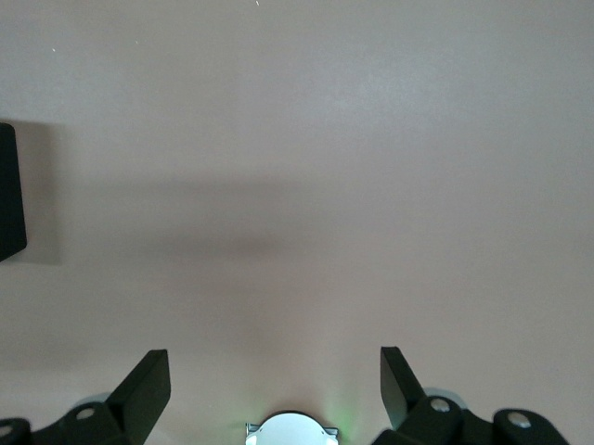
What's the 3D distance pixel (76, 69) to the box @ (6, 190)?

The distance is about 22.8 cm.

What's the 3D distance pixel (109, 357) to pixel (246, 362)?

The distance is about 27.5 cm.

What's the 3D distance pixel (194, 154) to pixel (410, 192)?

The distance is about 36.4 cm.

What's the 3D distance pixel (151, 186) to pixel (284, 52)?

The distance is about 31.1 cm.

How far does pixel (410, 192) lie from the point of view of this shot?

Looks like 59.4 cm.

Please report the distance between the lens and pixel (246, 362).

69.2 cm or so.

